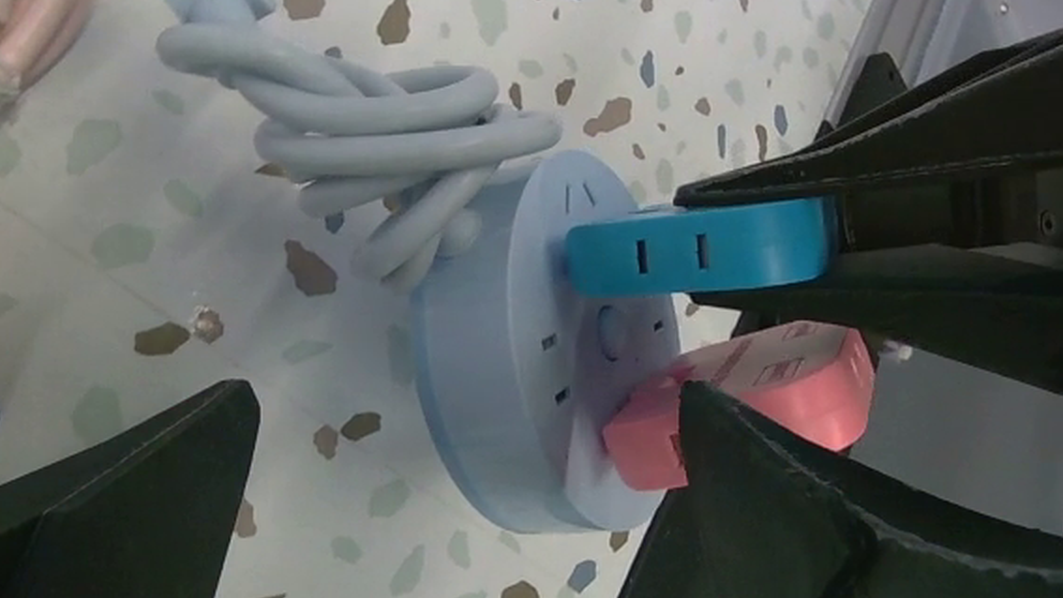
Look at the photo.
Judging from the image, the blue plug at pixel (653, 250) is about 5.6 cm long.
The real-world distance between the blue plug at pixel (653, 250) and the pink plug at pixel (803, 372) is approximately 3.9 cm.
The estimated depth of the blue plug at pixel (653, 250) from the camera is 15.1 cm.
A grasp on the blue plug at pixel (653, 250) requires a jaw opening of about 1.7 cm.
